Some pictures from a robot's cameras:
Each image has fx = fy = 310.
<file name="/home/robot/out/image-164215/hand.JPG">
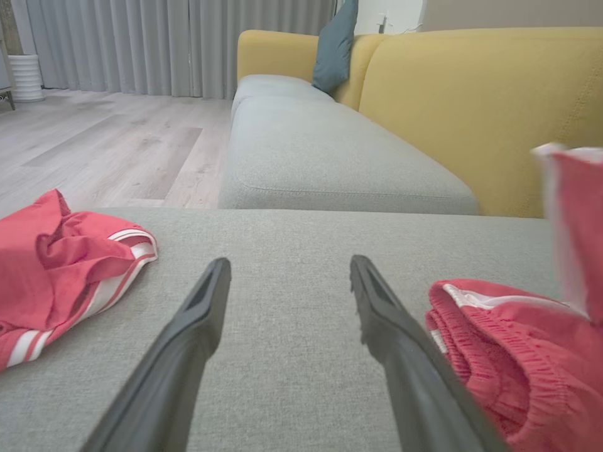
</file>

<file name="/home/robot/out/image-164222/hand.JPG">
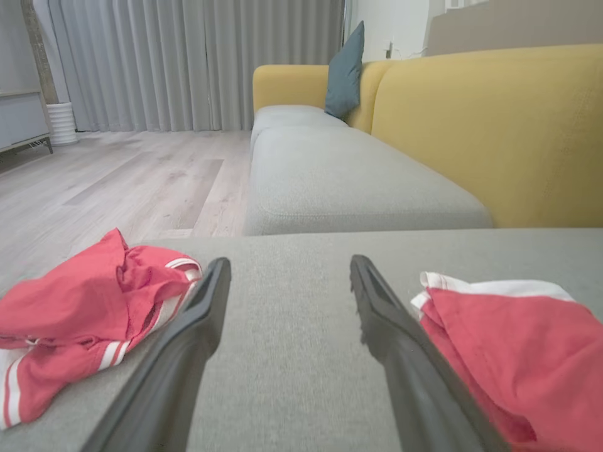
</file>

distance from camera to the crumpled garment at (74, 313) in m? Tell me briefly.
Close to 0.249 m.

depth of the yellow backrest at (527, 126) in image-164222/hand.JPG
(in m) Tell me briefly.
Estimated at 0.681 m.

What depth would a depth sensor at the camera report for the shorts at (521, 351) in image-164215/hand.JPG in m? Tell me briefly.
The shorts at (521, 351) in image-164215/hand.JPG sits about 0.164 m away.

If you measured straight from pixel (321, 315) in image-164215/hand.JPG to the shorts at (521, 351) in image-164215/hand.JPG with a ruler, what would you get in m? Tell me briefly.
They're about 0.135 m apart.

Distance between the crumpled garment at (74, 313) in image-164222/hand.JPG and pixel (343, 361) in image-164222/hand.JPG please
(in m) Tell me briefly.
roughly 0.236 m

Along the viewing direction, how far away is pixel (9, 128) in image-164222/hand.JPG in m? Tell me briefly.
The camera is 2.064 m from pixel (9, 128) in image-164222/hand.JPG.

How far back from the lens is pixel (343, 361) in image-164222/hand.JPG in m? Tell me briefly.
The depth is 0.259 m.

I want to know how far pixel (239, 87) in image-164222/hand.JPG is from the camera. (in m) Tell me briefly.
That's 3.542 m.

